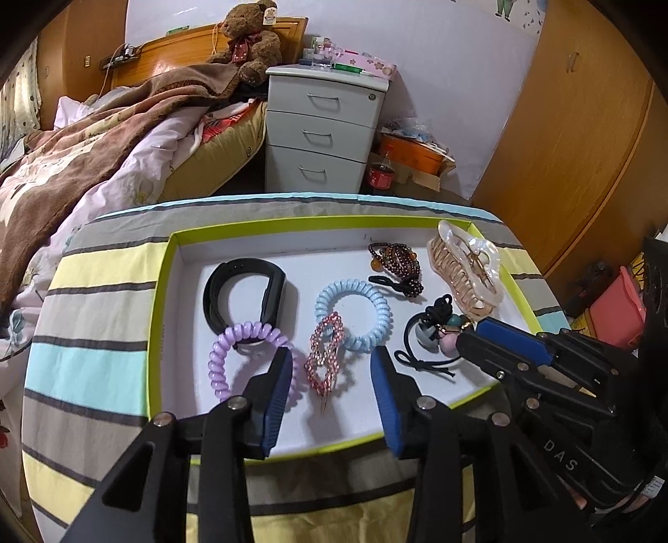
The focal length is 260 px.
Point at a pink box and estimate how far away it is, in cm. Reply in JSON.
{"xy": [379, 68], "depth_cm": 74.6}
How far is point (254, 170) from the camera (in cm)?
96.8
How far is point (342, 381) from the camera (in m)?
0.150
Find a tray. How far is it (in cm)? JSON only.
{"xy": [316, 251], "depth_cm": 21.1}
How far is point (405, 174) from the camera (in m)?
1.005
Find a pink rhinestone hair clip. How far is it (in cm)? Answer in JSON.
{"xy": [321, 355], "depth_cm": 15.3}
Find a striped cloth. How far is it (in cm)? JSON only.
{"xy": [121, 246], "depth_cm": 18.3}
